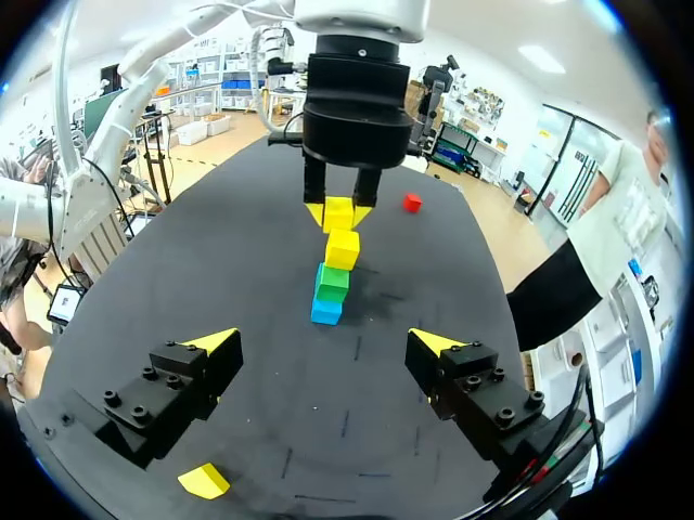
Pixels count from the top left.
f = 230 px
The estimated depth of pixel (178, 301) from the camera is 23.4cm.
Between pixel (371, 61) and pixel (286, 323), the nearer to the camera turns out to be pixel (371, 61).
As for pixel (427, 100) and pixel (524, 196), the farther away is pixel (524, 196).
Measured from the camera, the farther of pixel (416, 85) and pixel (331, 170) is pixel (416, 85).
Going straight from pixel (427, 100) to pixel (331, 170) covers 208.3cm.
